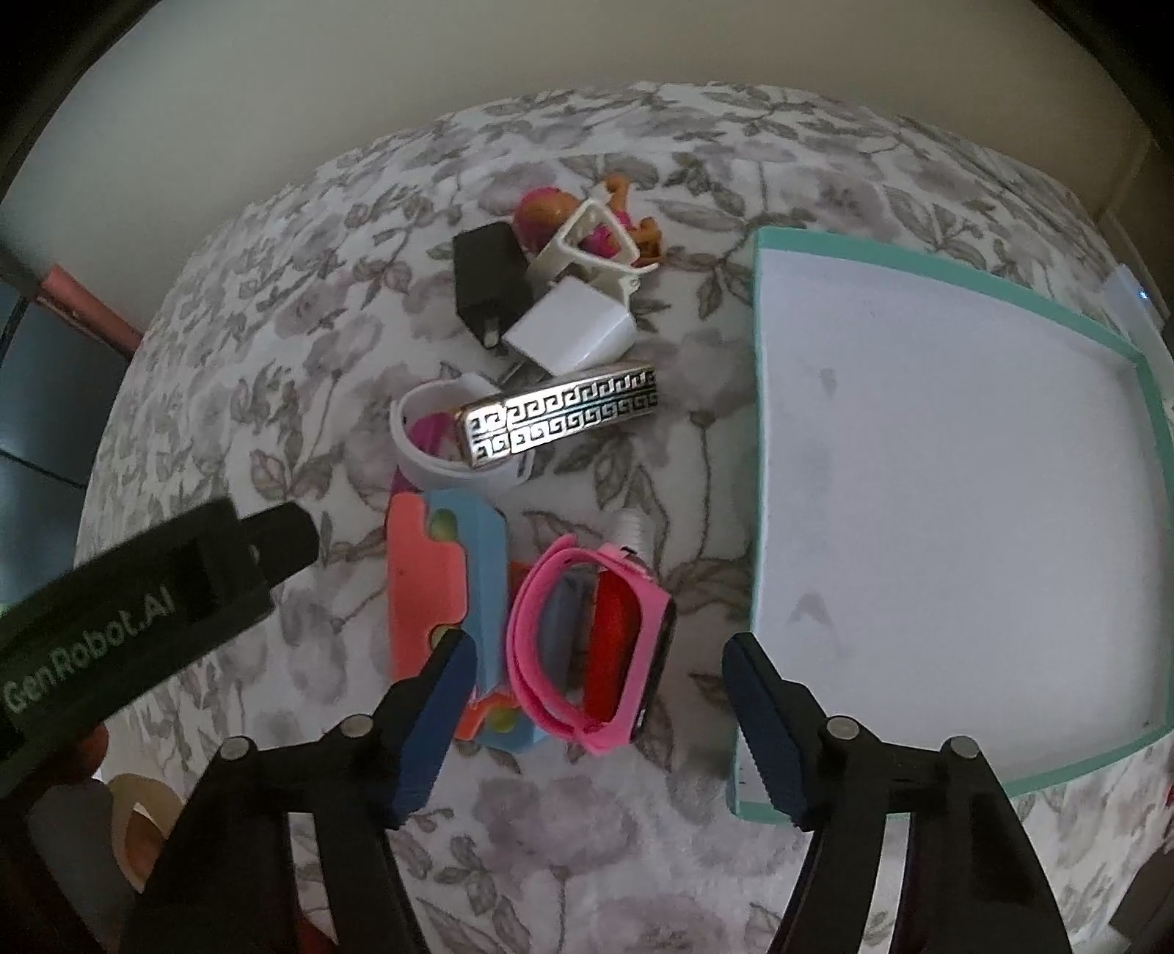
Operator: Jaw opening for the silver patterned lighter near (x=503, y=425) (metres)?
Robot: About 0.021 m.
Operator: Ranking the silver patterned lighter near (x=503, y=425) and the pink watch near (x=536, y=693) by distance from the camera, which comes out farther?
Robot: The silver patterned lighter is further away.
